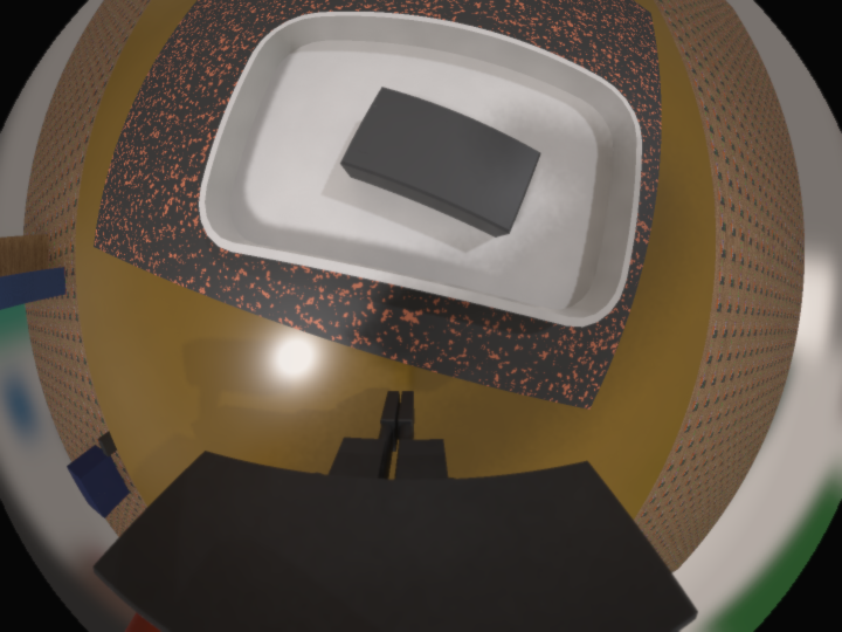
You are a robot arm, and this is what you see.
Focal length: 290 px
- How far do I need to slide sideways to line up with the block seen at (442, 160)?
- 0.7 inches right.
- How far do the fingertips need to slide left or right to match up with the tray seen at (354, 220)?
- 0.9 inches left.
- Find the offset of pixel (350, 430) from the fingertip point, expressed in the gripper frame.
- 1.3 inches left, 1.1 inches down, 0.7 inches forward.
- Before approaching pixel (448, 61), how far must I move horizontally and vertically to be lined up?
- 1.0 inches right, 7.2 inches up.
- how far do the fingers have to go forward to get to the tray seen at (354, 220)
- 0.5 inches.
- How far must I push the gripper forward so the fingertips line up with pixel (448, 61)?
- 0.5 inches.
